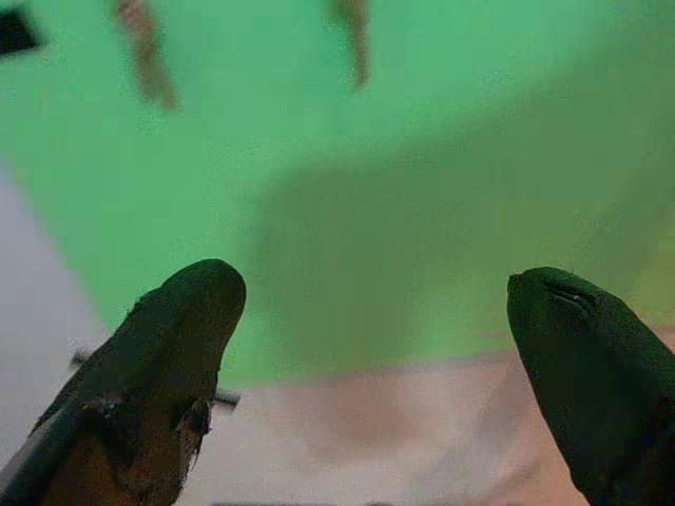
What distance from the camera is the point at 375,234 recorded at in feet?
0.856

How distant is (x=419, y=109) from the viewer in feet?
0.710

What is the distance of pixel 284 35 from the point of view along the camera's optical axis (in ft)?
0.634

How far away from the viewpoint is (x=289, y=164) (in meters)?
0.231

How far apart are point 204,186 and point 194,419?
18.2 cm

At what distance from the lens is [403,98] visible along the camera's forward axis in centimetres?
21.3

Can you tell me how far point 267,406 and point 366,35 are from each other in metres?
0.294

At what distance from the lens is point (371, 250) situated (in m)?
0.268

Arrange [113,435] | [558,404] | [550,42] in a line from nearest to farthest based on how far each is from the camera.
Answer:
[113,435] < [558,404] < [550,42]

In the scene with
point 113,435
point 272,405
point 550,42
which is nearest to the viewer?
point 113,435

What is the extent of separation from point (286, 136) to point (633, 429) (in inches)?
7.69

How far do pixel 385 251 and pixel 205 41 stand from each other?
0.494 ft

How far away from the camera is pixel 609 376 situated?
65 mm

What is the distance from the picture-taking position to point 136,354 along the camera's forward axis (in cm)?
6.3

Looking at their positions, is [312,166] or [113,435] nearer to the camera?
[113,435]

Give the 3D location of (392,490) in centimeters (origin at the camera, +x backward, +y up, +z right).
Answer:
(-47.2, -26.3, 5.7)

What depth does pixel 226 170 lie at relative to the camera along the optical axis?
0.758 ft

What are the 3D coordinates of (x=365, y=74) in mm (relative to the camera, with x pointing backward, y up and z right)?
(-205, 85, 12)

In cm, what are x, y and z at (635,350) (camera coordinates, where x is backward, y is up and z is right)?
(-6.4, -1.5, 4.4)

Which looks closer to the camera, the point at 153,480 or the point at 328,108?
the point at 153,480

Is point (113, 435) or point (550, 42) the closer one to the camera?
point (113, 435)

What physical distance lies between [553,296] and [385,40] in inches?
6.19

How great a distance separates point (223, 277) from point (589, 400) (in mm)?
72
